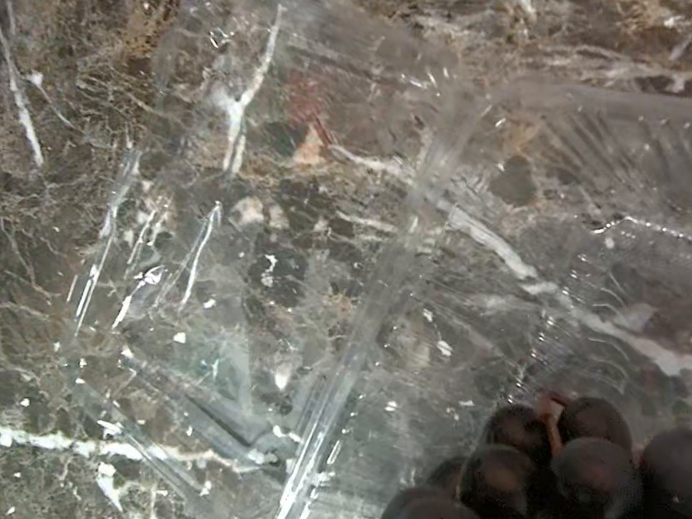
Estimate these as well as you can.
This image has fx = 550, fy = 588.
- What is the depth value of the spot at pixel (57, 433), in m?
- 0.278 metres
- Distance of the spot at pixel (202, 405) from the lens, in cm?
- 24.4 centimetres
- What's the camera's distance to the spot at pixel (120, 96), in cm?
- 28.0 centimetres
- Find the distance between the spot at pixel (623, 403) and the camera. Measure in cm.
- 17.1 centimetres
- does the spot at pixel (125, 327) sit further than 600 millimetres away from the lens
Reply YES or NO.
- NO
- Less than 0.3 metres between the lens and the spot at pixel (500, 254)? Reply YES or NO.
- YES
